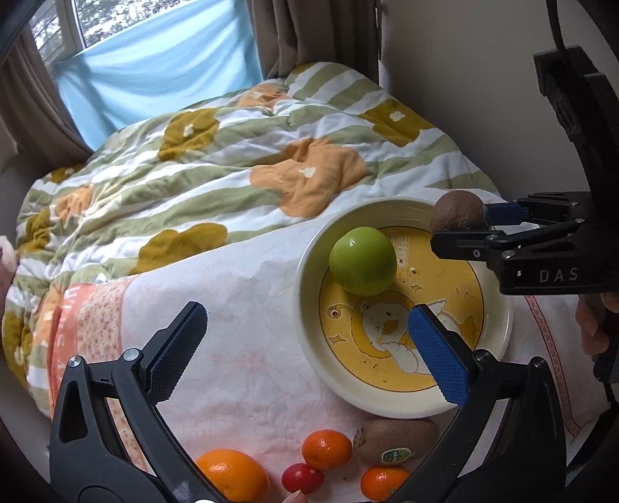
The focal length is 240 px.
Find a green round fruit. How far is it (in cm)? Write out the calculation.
Position in the image: (362, 259)
Edges: (340, 285), (387, 238)
Apparent size = sqrt((387 - 340)^2 + (285 - 238)^2) = 66 px
True size ≈ 5.2 cm
Distance = focal length * true size / apparent size = 240 * 5.2 / 66 = 18.9 cm
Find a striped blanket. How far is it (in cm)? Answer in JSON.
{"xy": [280, 152], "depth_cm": 61.6}
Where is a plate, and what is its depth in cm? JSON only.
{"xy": [355, 341], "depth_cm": 18.0}
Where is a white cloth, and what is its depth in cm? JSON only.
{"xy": [250, 393], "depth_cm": 16.4}
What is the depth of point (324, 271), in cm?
21.1
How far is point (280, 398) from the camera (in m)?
0.16
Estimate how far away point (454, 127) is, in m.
0.74
